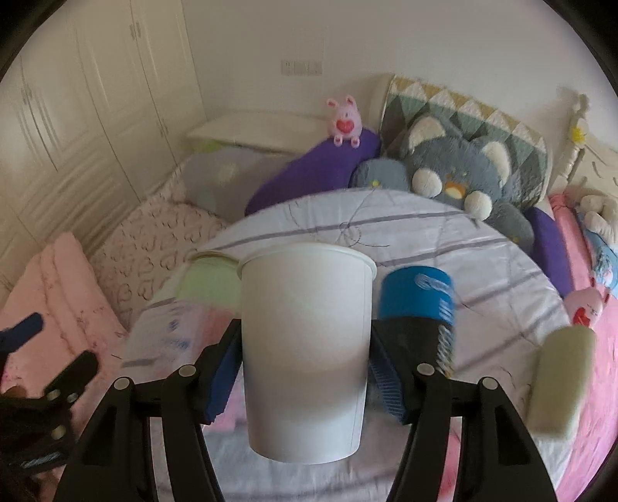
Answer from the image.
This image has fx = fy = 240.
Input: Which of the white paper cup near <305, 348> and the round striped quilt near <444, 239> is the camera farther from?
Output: The round striped quilt
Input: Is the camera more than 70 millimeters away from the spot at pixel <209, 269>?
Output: Yes
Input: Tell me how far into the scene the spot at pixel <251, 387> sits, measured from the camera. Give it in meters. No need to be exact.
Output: 0.09 meters
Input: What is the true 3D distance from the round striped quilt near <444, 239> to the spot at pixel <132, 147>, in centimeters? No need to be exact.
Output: 177 centimeters
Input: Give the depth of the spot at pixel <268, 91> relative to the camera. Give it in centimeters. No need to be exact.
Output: 112 centimeters
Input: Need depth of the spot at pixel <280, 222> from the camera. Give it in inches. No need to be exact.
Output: 11 inches
